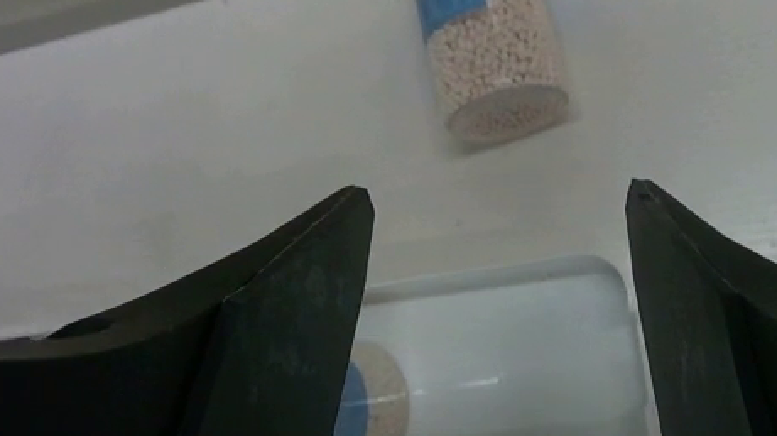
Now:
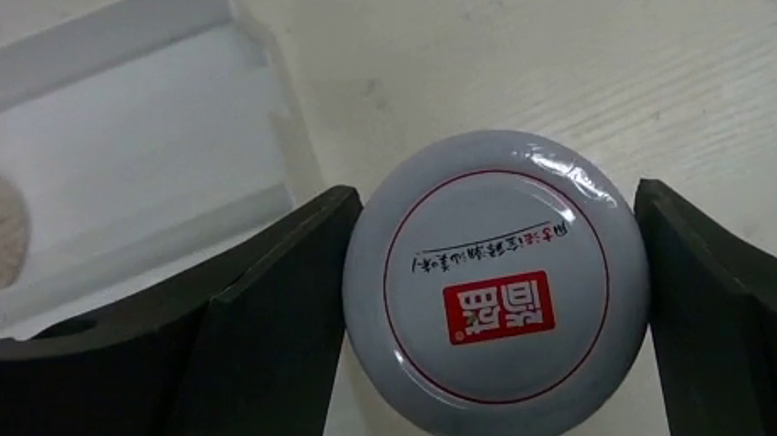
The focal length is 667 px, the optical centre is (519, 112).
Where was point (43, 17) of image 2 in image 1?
[447, 218]
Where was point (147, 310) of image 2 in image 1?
on the gripper
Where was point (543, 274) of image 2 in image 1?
out of view
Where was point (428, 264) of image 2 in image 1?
out of view
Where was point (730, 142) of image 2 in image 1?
out of view
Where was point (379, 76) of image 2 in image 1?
hidden
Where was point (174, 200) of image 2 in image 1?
[534, 431]
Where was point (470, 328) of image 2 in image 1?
out of view
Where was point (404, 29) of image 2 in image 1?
hidden
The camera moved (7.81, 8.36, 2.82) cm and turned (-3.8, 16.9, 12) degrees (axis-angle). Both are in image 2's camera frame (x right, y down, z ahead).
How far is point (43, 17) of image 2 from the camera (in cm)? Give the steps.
In image 1: (447, 218)
Lens distortion: too large to triangulate
Depth by eye ≈ 26.5 cm
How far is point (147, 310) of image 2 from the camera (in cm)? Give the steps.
In image 1: it moves with the camera, so can't triangulate
Depth by eye ≈ 8.0 cm
